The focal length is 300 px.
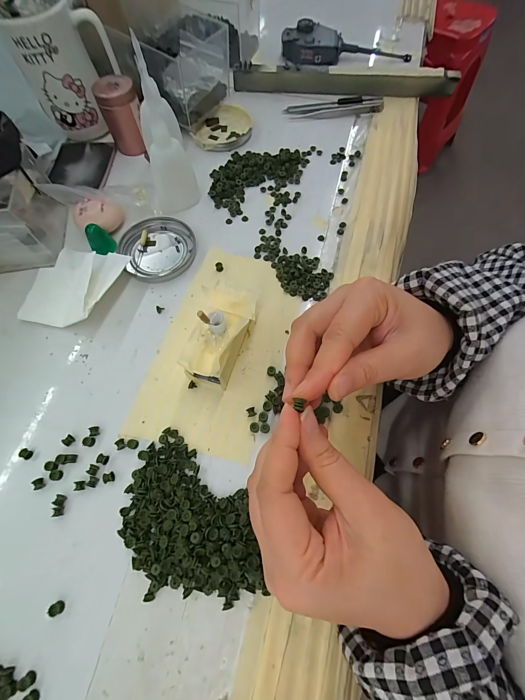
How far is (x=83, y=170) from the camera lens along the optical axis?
0.364 metres

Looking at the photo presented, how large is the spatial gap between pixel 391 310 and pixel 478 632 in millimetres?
155

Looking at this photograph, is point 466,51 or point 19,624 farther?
point 466,51

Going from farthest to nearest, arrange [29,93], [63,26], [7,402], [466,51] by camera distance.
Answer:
[466,51]
[29,93]
[63,26]
[7,402]

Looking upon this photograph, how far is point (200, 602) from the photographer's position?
0.201 metres

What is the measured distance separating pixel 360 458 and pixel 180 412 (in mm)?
149

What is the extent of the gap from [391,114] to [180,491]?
19.93 inches

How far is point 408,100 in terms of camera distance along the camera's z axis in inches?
16.27

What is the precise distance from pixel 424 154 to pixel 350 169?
1.366m

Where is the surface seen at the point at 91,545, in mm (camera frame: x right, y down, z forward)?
(-121, 139, 215)

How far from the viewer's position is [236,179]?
353mm

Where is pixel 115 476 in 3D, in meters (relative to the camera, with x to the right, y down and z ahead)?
(-0.112, 0.097, 0.232)

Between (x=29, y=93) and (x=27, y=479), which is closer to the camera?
(x=27, y=479)

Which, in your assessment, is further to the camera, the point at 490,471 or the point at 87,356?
the point at 87,356

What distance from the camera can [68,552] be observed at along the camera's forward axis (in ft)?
0.704

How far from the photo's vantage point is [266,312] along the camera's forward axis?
288 mm

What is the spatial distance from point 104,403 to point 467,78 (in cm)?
179.9

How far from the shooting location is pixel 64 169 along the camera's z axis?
36.7 cm

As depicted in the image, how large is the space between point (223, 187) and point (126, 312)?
182 millimetres

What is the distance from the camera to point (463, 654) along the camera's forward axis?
126mm

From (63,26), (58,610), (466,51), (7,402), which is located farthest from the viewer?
(466,51)

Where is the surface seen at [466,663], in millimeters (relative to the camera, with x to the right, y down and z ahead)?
(83, 128, 124)

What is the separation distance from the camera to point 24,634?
0.198m
